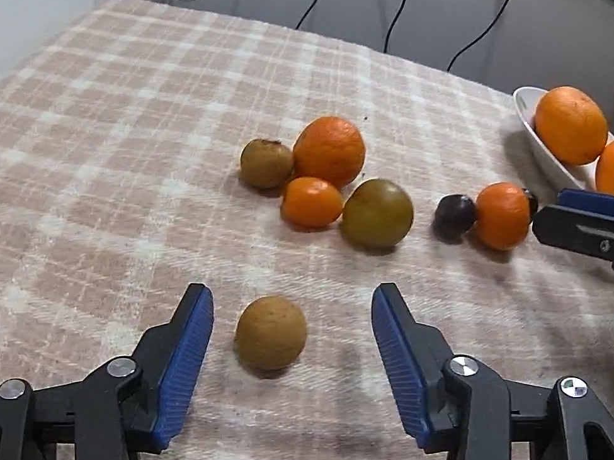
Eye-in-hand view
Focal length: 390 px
**If you read the photo like a line of Hebrew text, does the plate seen at (564, 176) come before or after the middle?
Options: before | after**
before

**If the left half of the photo were blacked out, could you still see the part of the plate seen at (564, 176)?
Options: yes | no**
yes

